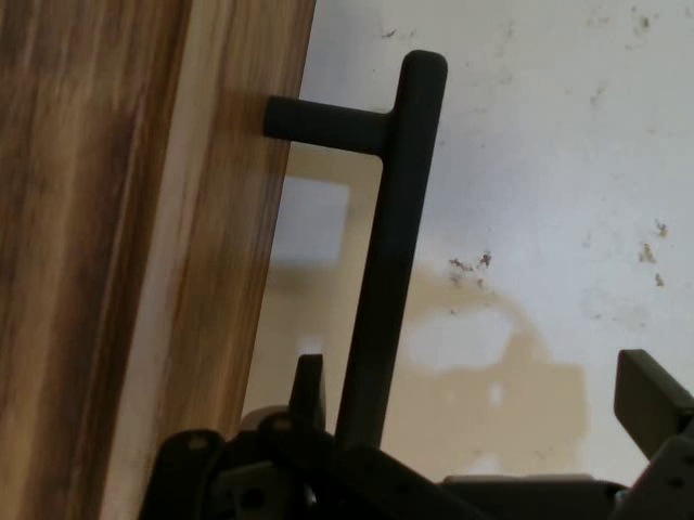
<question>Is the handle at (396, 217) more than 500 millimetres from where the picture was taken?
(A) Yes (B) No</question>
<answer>(B) No</answer>
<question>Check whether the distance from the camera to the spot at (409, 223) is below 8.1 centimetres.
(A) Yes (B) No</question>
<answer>(B) No</answer>
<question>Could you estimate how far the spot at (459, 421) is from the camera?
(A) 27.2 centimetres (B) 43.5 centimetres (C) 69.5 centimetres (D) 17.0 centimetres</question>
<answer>(A) 27.2 centimetres</answer>
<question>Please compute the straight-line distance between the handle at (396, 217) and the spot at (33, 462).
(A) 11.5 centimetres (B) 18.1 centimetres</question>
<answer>(A) 11.5 centimetres</answer>
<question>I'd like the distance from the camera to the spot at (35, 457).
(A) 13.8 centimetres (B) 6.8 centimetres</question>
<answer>(A) 13.8 centimetres</answer>
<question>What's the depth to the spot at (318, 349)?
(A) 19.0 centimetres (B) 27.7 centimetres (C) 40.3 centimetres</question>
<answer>(B) 27.7 centimetres</answer>
